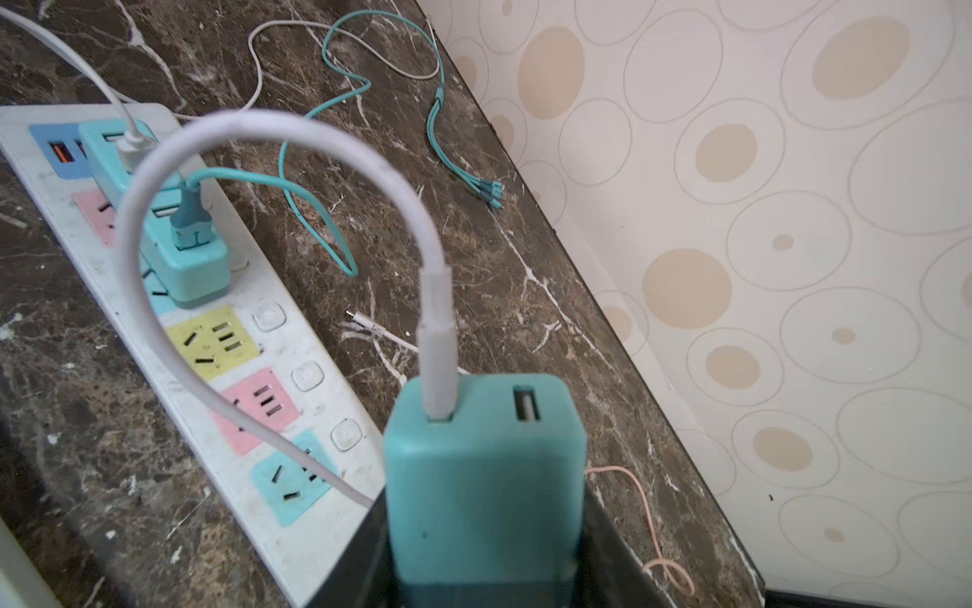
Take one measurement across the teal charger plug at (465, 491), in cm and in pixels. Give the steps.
Real span ≈ 3.8 cm
Edge pixels: (386, 491), (583, 491)
Apparent span = 583 − 386 = 197 px
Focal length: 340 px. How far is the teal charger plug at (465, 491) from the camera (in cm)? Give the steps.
Depth = focal length × real span / apparent span = 340 × 3.8 / 197 = 6.6 cm
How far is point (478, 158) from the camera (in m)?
0.464
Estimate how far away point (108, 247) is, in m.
0.180
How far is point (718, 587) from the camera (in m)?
0.401
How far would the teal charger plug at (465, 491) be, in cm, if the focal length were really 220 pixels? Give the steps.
Depth = focal length × real span / apparent span = 220 × 3.8 / 197 = 4.2 cm
